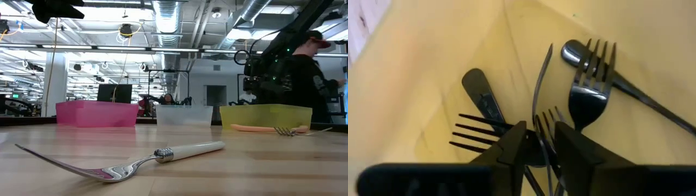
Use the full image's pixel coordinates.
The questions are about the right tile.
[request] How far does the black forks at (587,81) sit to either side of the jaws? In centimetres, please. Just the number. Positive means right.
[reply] 3.2
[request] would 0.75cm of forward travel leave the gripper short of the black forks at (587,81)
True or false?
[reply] true
